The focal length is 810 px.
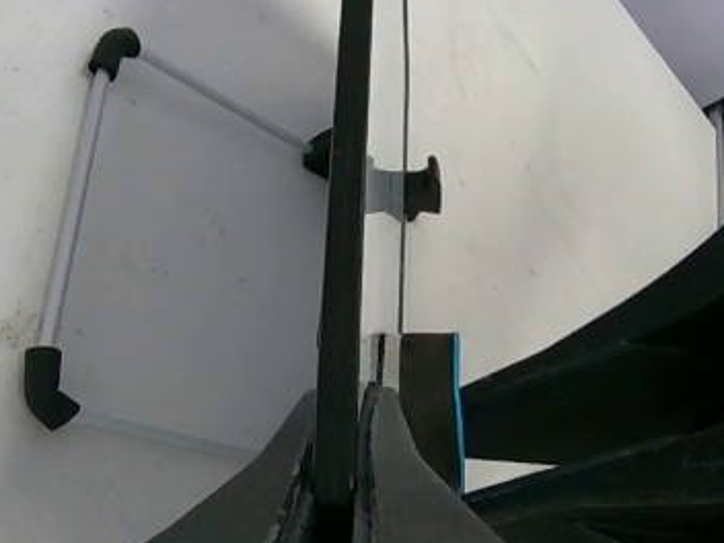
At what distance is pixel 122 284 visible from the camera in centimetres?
28.5

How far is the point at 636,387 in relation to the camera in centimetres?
19.0

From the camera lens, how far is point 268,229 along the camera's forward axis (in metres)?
0.345

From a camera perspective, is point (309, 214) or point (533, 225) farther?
point (533, 225)

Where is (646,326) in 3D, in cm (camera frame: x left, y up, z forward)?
(-6.7, -1.3, 18.7)

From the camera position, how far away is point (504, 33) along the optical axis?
57.1 cm

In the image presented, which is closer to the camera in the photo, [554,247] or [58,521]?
[58,521]

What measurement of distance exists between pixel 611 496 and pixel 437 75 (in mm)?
356

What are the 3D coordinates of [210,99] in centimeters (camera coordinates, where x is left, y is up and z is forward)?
(6.4, 7.3, 34.9)

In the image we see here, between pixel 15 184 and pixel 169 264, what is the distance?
6.0cm

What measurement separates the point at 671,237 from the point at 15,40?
20.25 inches

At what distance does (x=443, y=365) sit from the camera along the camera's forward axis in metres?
0.186

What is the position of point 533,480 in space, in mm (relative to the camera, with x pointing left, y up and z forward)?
(-39, -47, 179)

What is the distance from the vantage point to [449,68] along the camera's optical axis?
497mm

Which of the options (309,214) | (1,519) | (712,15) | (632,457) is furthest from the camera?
(712,15)

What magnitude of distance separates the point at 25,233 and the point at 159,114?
0.083 m

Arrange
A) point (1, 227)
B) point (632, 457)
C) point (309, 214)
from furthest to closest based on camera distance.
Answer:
1. point (309, 214)
2. point (1, 227)
3. point (632, 457)

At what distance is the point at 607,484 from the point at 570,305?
1.103 feet

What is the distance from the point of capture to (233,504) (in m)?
0.092

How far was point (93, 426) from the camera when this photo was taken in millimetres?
258

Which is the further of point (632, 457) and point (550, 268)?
point (550, 268)

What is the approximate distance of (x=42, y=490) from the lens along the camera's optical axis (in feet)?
0.785
